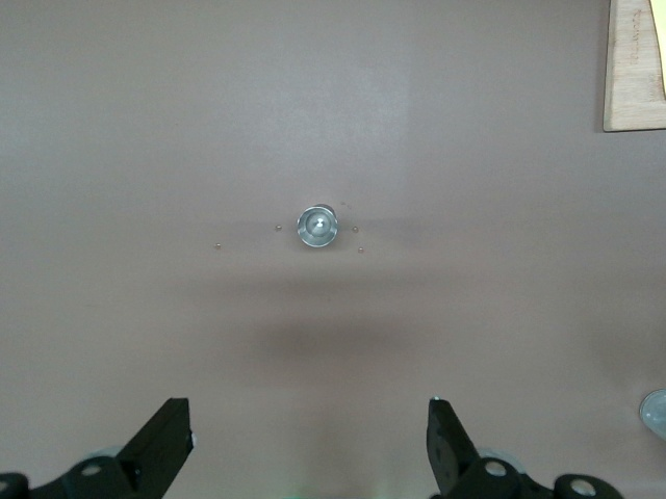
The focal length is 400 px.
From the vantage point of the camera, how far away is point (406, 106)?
56.5 cm

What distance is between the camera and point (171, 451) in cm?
13.6

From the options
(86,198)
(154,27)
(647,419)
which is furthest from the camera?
(647,419)

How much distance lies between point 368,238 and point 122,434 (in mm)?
509

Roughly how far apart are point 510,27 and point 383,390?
0.560m

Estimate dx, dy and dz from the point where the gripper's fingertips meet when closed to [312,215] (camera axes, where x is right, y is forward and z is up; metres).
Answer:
(-0.018, 0.314, 0.108)

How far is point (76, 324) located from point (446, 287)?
0.571 metres

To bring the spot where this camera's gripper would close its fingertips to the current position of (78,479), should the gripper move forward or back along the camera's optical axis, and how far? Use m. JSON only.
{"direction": "back", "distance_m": 0.064}

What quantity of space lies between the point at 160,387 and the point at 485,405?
519mm

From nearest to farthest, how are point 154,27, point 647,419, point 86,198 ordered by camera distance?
1. point 154,27
2. point 86,198
3. point 647,419

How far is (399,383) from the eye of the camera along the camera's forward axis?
637 mm

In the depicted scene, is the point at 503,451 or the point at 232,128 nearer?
the point at 232,128

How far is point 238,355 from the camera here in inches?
24.66

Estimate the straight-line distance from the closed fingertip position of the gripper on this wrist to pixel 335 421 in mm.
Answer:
526

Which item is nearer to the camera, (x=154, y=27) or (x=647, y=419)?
(x=154, y=27)

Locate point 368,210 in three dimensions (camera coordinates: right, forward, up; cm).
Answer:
(4.7, 58.9, 6.4)

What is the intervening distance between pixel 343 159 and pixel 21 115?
45.7 cm

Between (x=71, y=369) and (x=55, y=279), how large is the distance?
14.7 centimetres

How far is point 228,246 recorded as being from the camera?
0.597 meters

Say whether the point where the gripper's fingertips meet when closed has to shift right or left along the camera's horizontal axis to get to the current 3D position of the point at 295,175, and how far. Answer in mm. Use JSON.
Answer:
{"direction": "left", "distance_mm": 50}

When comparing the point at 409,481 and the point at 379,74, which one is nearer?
the point at 379,74

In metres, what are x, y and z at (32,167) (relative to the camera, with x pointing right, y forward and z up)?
(-0.437, 0.573, 0.124)

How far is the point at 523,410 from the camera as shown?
25.45 inches

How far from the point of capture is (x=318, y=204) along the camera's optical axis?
58.7 centimetres

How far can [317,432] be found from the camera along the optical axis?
0.651m

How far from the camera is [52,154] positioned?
0.570 meters

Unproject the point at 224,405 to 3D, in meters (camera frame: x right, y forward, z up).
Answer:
(-0.180, 0.641, -0.243)
